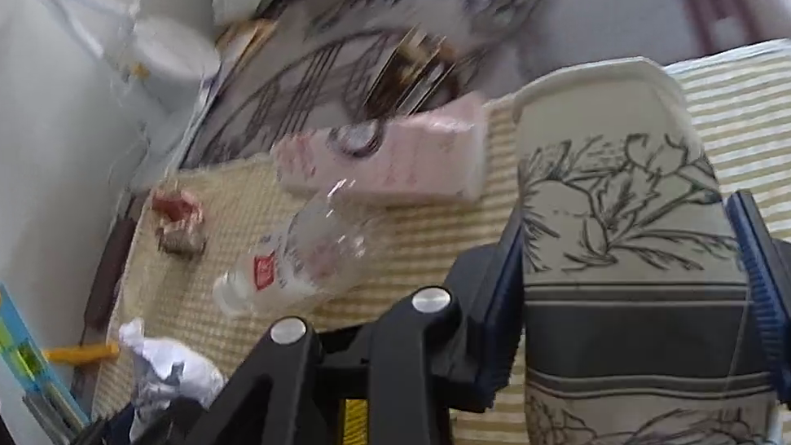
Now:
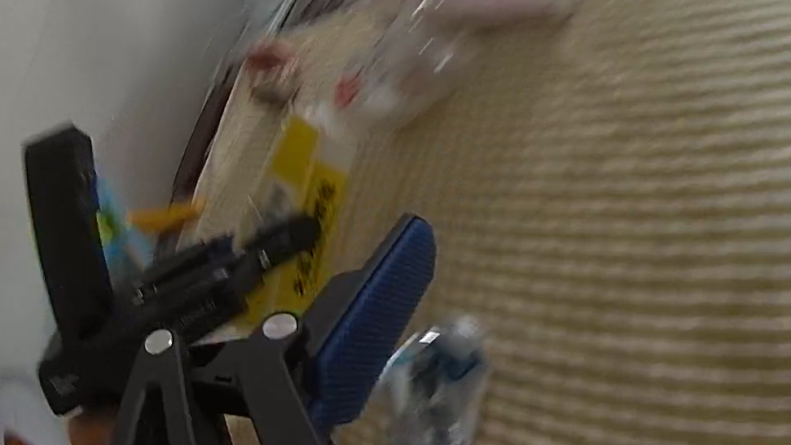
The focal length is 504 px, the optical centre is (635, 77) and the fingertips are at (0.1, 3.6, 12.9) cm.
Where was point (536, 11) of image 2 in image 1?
[447, 197]
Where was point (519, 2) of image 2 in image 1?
[429, 189]
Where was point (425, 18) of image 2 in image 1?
[336, 205]
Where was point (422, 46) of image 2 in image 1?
[336, 238]
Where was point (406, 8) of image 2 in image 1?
[316, 188]
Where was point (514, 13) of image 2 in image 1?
[425, 197]
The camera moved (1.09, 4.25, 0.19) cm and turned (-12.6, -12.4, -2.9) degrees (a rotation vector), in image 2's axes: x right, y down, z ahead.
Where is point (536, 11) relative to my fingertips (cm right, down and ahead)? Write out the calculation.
In image 1: (447, 197)
Lens distortion: too large to triangulate
Depth ≈ 30.7 cm
Right of the camera ≈ -6.2 cm
Down from the camera ≈ -4.2 cm
From the fingertips = (right, down, depth) - fingertips = (-6.2, -4.2, 30.7) - (0.1, 3.6, 12.9) = (-6.3, -7.8, 17.8) cm
Between the fingers? no
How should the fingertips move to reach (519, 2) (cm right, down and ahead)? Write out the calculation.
In image 1: (429, 189)
Lens distortion: too large to triangulate
Depth ≈ 30.5 cm
Right of the camera ≈ -7.3 cm
Down from the camera ≈ -4.7 cm
From the fingertips = (right, down, depth) - fingertips = (-7.3, -4.7, 30.5) - (0.1, 3.6, 12.9) = (-7.4, -8.3, 17.6) cm
Between the fingers? no
